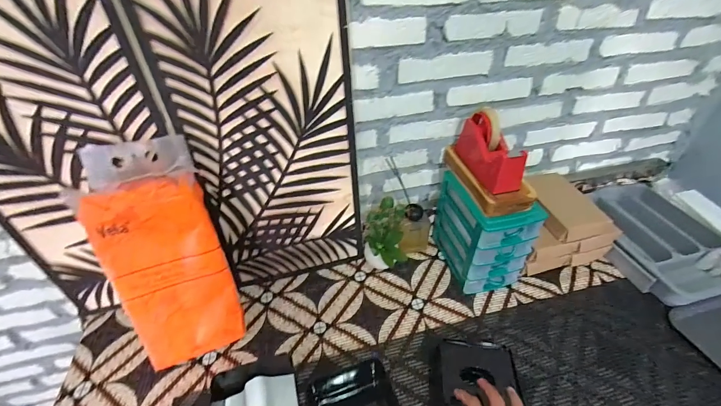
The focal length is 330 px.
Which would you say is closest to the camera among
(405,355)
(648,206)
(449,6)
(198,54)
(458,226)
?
(198,54)

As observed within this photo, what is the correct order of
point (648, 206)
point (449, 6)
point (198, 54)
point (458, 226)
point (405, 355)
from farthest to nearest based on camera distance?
point (648, 206) > point (458, 226) > point (405, 355) > point (449, 6) > point (198, 54)

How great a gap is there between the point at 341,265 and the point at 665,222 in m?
0.79

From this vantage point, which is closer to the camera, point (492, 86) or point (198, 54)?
point (198, 54)

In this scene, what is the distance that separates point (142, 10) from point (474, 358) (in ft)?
2.41

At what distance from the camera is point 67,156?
52.9 centimetres

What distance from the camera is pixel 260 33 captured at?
497mm

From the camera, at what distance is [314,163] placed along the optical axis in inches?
25.48

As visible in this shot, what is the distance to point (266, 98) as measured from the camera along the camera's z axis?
55.2 cm

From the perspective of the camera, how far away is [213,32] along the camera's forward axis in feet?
1.57

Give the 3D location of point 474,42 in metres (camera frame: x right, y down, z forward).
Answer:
(0.211, -0.294, 0.605)

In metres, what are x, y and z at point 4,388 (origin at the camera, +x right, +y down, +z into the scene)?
(-0.915, 0.477, 0.876)

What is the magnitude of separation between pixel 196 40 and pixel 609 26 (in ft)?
2.45

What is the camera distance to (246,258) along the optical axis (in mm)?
718

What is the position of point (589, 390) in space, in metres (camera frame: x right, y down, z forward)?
(0.397, 0.326, 0.564)

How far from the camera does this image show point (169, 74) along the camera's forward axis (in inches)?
19.60

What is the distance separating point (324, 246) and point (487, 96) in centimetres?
48.0

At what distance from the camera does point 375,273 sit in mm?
773

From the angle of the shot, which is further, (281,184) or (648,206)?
(648,206)

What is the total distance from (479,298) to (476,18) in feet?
1.80

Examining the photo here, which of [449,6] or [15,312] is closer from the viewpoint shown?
[449,6]

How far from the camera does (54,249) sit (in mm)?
615

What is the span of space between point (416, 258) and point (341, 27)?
52.4 centimetres
